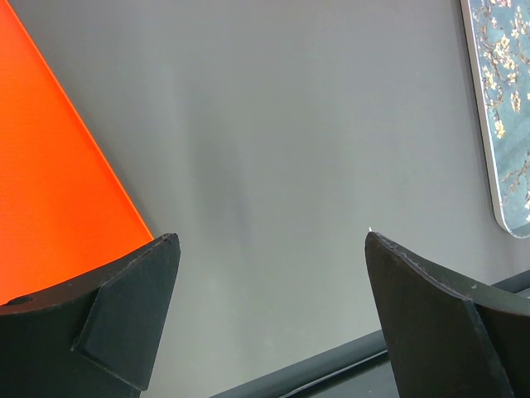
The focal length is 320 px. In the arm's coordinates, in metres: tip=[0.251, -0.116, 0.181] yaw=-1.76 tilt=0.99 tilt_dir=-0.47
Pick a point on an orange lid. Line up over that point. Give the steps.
Orange lid: pixel (70, 220)
Spot straight below the gripper: (204, 230)
Gap right in the image ≈ -0.109 m
Gap up in the image ≈ 0.011 m
Image right, in the arm's axes = (cos(yaw), sin(yaw)) = (cos(-1.76), sin(-1.76)) = (-0.188, -0.982)
Image up, in the arm's axes = (-sin(yaw), cos(yaw)) = (0.982, -0.188)
Move = gap right · image right + gap up · image up = -0.109 · (-0.188, -0.982) + 0.011 · (0.982, -0.188) = (0.031, 0.105) m
New position = tip + move = (0.251, -0.116) + (0.031, 0.105) = (0.282, -0.011) m
Length of the move = √(0.031² + 0.105²) = 0.109 m
Already lined up (within 0.02 m)? 0.109 ≥ 0.02, so no
